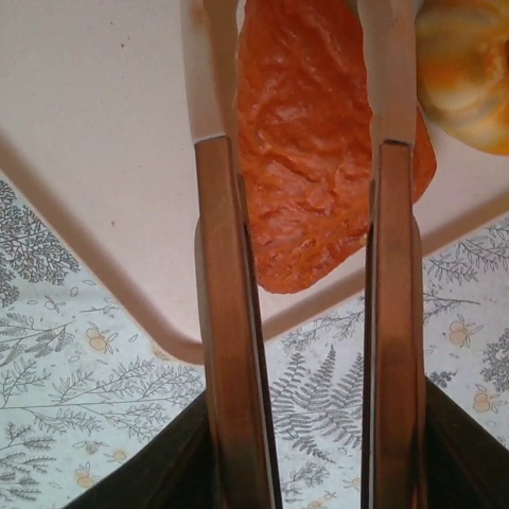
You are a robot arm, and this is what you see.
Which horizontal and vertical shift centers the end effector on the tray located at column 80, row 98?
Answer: 116 mm to the left and 51 mm up
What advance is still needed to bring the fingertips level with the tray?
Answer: 143 mm
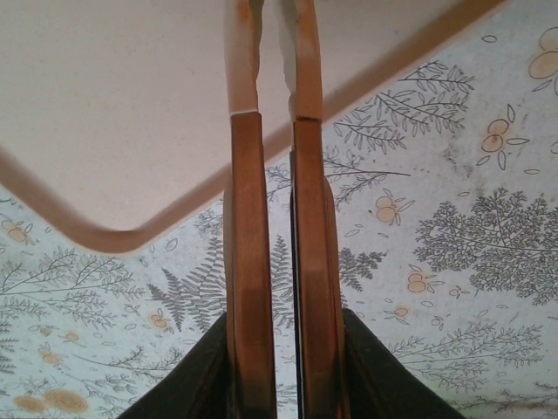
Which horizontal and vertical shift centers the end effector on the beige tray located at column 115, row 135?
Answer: 85 mm to the left and 30 mm up
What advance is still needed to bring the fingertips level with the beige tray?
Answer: 97 mm
